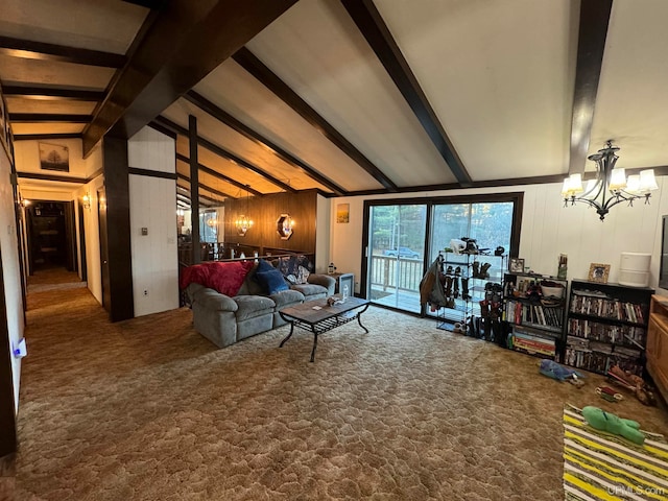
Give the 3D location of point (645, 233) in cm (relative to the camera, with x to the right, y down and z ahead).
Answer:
(364, -20, 317)

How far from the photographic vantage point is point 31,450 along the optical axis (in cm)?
187

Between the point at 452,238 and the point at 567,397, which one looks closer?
the point at 567,397

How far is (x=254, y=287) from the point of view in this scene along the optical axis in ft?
14.4

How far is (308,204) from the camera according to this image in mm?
6344

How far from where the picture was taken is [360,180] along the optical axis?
5.26 m

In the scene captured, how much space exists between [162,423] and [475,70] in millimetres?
3933

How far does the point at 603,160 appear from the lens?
2801 mm

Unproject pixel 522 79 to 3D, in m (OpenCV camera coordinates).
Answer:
(1.64, -1.48, 2.36)

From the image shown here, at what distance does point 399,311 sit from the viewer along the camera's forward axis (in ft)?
17.0

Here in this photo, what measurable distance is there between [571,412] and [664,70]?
112 inches

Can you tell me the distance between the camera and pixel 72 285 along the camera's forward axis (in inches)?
252

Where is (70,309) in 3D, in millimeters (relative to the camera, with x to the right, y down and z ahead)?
(-4579, 1025, 4719)

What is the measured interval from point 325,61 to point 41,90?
3439 millimetres

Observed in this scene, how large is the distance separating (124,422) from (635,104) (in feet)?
16.4

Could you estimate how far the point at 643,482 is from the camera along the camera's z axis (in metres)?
1.74

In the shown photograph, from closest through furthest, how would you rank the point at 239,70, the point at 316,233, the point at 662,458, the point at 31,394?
the point at 662,458, the point at 31,394, the point at 239,70, the point at 316,233

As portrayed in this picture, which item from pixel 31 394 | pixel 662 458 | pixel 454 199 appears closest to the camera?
pixel 662 458

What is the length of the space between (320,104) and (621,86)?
9.14ft

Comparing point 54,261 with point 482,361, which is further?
point 54,261

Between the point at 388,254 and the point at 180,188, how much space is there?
7.86m

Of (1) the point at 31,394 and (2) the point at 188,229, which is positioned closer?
(1) the point at 31,394

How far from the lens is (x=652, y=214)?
3.12 metres
